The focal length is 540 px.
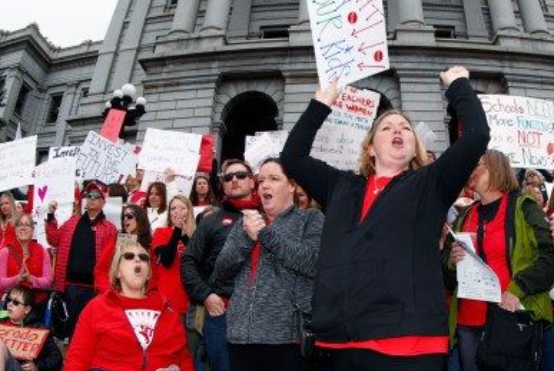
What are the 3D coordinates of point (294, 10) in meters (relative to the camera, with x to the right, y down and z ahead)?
(0.98, -8.38, 26.67)

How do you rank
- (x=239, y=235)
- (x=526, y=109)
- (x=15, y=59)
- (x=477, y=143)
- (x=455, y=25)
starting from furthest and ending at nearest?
(x=15, y=59), (x=455, y=25), (x=526, y=109), (x=239, y=235), (x=477, y=143)

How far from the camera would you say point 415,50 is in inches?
783

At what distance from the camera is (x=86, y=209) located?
7.25m

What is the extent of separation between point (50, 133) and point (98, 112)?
1350 centimetres

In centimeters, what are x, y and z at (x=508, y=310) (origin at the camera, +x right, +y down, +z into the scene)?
(147, 79, 320)

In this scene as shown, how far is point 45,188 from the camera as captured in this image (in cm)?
1012

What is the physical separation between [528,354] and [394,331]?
1.37 metres

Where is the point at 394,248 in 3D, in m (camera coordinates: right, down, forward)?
(0.58, 0.31, 2.56)

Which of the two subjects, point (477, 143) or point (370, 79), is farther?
point (370, 79)

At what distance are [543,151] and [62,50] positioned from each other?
41.6 metres

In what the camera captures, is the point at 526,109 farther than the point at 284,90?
No

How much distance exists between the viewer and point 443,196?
105 inches

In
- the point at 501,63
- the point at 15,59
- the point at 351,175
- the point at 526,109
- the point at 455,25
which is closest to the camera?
the point at 351,175

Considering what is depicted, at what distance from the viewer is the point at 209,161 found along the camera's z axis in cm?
1160

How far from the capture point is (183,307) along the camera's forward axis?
5370 mm

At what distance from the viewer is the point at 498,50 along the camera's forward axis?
64.4ft

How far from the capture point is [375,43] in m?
5.15

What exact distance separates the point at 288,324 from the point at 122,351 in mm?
1295

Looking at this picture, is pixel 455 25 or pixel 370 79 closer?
pixel 370 79

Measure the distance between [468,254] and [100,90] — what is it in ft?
95.0

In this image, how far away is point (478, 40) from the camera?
67.8ft

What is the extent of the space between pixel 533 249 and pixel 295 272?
1.59 m
